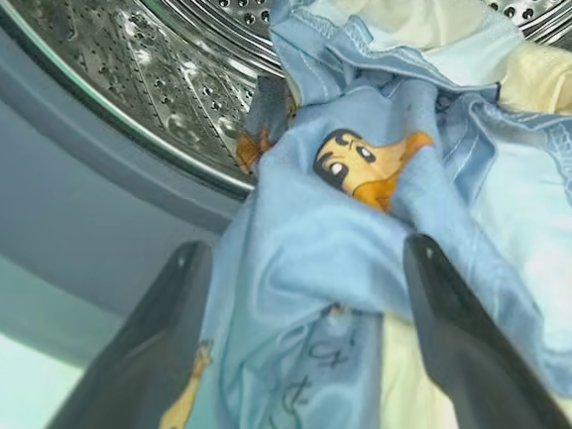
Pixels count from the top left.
| camera range to the spot at pixel (399, 233) | 0.114 m |
| the spot at pixel (288, 19) depth (from camera) | 0.209 m |
| the spot at pixel (467, 100) or the spot at pixel (483, 411) farther away | the spot at pixel (467, 100) |
| the spot at pixel (485, 335) compared to the spot at pixel (356, 150), nearer | the spot at pixel (485, 335) |
| 3D distance between the spot at pixel (356, 150) and the spot at pixel (288, 19) | 0.094 m |
